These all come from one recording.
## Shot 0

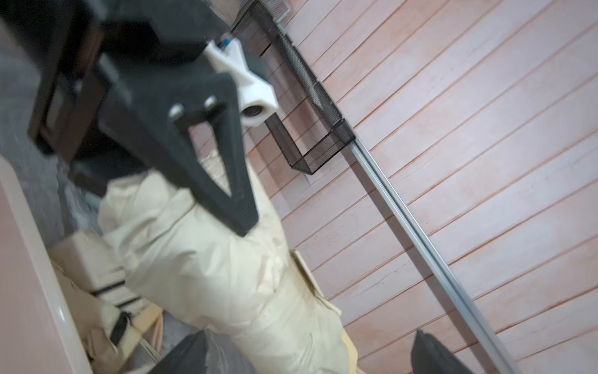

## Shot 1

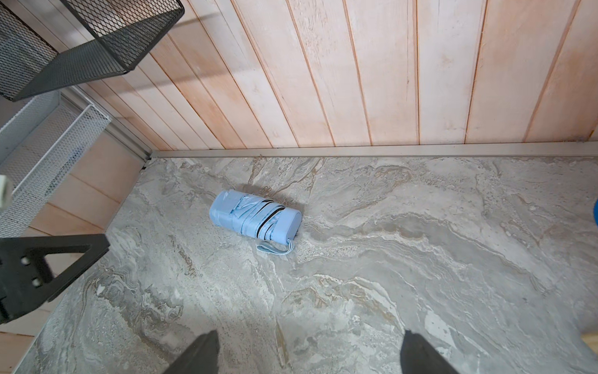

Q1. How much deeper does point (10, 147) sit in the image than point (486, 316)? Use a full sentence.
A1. Measured from the camera, point (10, 147) sits behind point (486, 316) by 251 mm.

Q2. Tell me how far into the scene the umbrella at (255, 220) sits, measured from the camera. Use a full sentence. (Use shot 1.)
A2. The umbrella at (255, 220) lies at roughly 407 mm from the camera.

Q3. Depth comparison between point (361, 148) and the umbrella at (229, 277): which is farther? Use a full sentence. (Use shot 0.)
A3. Between point (361, 148) and the umbrella at (229, 277), the greater distance from the camera belongs to point (361, 148).

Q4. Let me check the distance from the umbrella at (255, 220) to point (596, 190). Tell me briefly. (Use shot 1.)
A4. From the umbrella at (255, 220) to point (596, 190) it is 427 mm.

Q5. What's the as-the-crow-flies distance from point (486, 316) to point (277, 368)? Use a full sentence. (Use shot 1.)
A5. Measured point to point, point (486, 316) and point (277, 368) are 245 mm apart.

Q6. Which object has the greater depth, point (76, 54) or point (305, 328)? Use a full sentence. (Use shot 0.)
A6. Between point (76, 54) and point (305, 328), the one lying at greater depth is point (305, 328).

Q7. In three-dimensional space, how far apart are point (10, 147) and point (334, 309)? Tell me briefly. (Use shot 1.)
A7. Point (10, 147) and point (334, 309) sit about 642 mm from each other.

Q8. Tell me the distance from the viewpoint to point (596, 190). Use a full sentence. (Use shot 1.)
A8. Judging by eye, point (596, 190) is 272 mm from the camera.

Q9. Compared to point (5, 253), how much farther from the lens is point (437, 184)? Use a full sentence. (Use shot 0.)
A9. The distance from the camera to point (437, 184) exceeds that to point (5, 253) by 288 mm.

